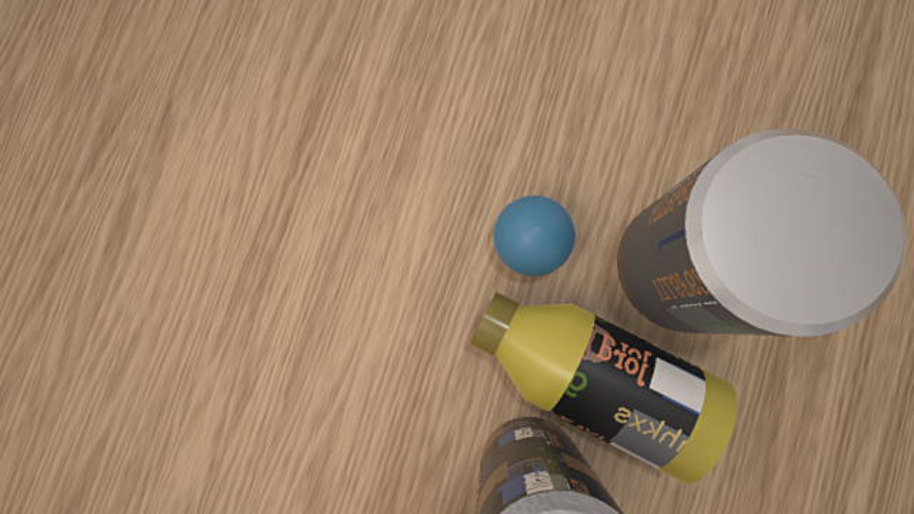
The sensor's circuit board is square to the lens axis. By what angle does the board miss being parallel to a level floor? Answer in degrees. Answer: 9°
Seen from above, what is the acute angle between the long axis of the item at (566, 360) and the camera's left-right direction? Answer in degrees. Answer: 27°
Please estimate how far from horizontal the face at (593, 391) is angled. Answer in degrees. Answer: 16°
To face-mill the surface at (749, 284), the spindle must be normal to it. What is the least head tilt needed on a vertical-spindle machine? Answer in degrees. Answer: 0°
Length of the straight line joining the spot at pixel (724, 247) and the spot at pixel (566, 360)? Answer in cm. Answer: 8cm
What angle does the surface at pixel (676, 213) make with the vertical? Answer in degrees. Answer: 0°
